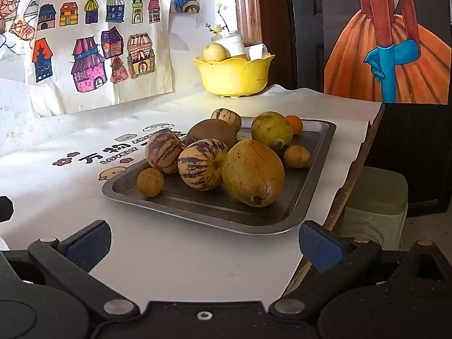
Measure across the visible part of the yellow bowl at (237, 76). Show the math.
Real size ≈ 16.4 cm
Edges: (201, 77), (268, 75)
Apparent size = sqrt((268 - 201)^2 + (77 - 75)^2) = 67 px
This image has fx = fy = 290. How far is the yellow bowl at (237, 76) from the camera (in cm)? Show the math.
Depth = focal length * real size / apparent size = 290 * 16.4 / 67 = 71.0 cm
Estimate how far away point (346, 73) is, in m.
0.921
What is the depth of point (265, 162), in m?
0.230
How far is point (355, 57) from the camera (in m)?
0.892
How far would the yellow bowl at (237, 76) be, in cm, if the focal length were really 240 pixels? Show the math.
Depth = focal length * real size / apparent size = 240 * 16.4 / 67 = 58.7 cm
